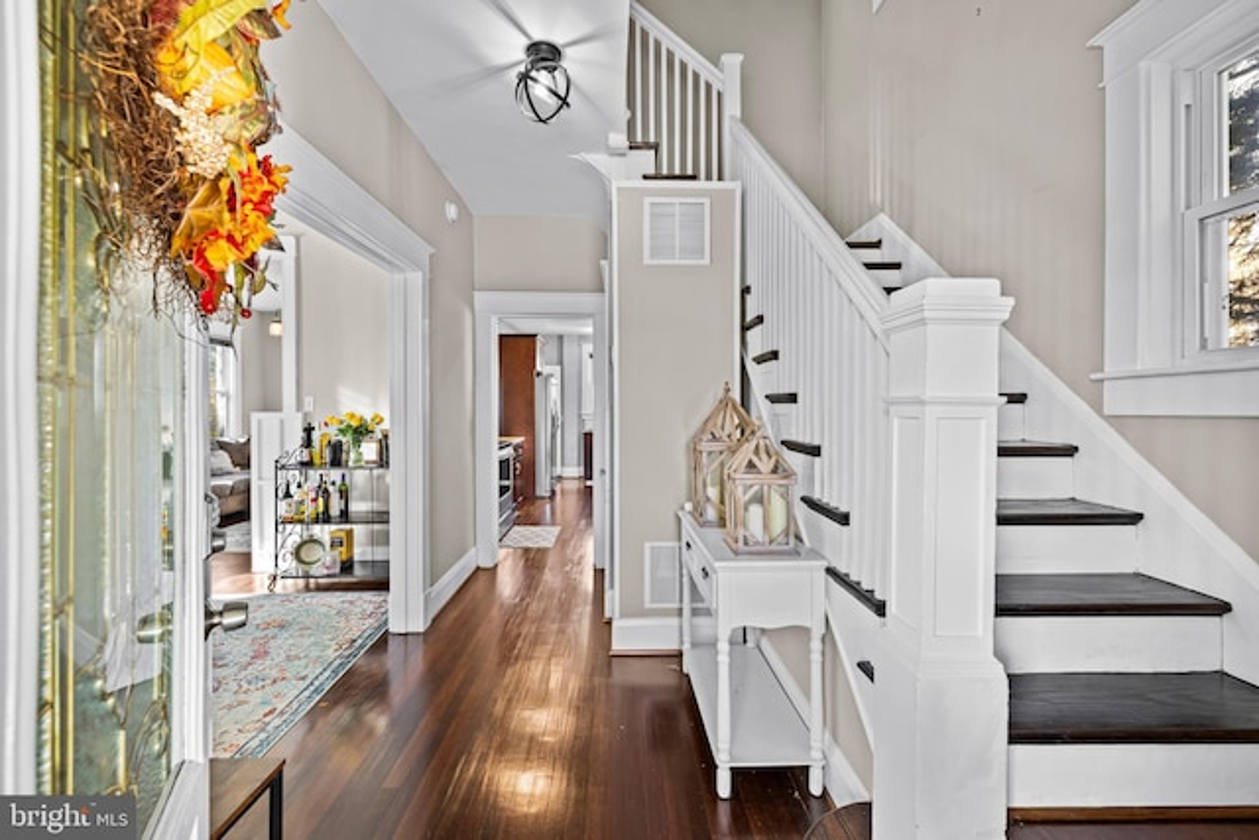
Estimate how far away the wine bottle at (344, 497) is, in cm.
495.7
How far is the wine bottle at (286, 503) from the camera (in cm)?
492.6
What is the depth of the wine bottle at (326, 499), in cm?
493.2
